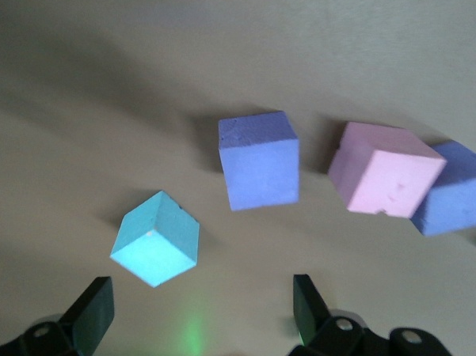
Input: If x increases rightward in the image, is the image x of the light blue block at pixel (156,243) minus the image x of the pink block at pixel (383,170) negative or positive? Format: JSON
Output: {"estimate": "negative"}
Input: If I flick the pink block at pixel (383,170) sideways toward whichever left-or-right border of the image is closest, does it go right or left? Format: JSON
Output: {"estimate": "right"}
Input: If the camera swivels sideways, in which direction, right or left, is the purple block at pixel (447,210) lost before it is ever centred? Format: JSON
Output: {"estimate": "left"}
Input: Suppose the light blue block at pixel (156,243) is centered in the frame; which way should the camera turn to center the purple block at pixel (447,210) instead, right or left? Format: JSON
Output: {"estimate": "right"}
